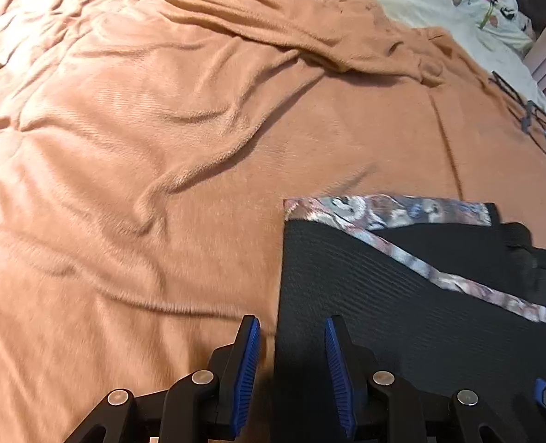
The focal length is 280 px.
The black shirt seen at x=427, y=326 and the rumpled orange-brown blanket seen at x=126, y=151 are 0.204 metres apart.
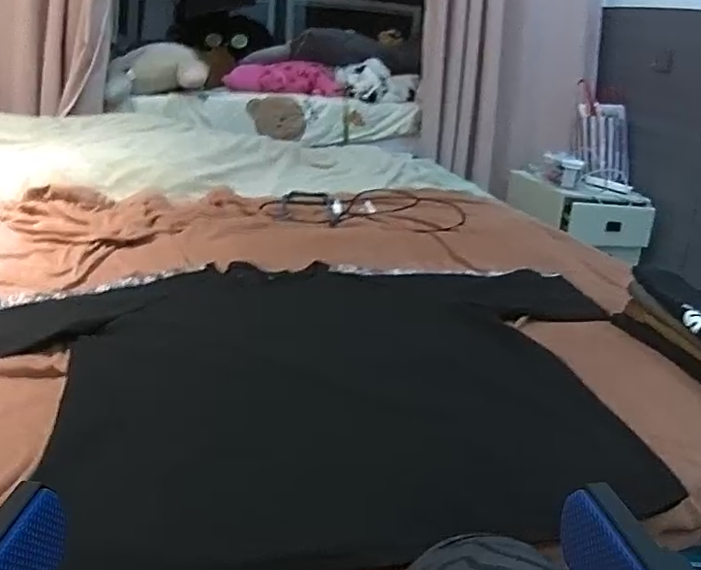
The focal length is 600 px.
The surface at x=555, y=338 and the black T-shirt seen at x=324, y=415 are 0.371 metres apart.
